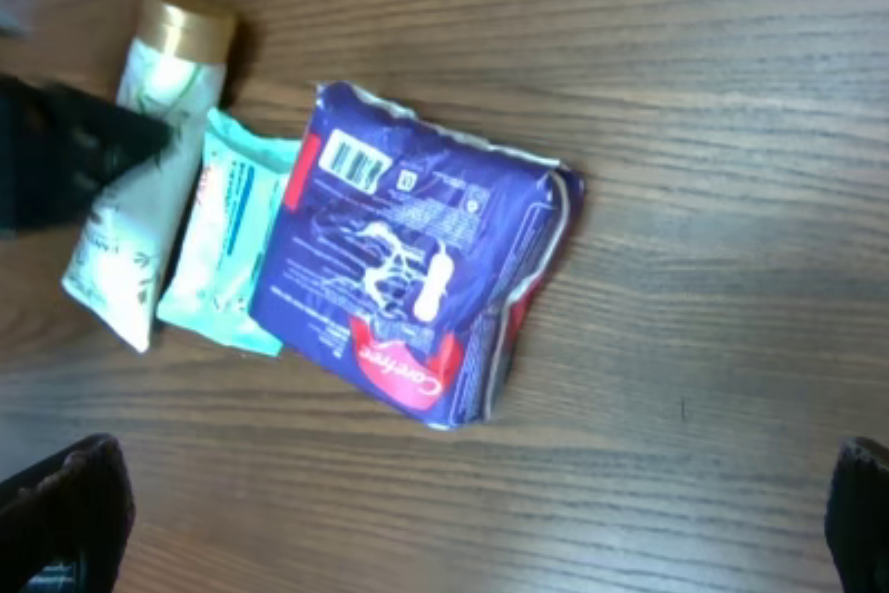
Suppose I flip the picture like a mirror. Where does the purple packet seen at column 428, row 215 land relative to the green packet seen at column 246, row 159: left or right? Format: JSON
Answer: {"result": "left"}
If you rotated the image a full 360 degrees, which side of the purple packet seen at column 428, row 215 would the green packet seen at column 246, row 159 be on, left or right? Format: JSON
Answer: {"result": "left"}
